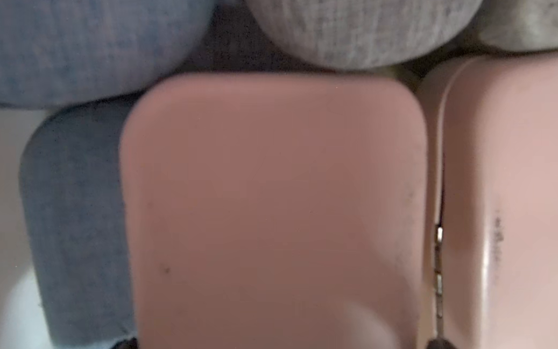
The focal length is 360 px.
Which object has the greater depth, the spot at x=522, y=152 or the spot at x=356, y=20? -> The spot at x=522, y=152.
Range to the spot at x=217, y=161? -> 6.8 cm.
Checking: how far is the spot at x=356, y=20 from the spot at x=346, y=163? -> 2.6 cm.
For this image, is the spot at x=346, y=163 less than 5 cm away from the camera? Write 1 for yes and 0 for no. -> 0
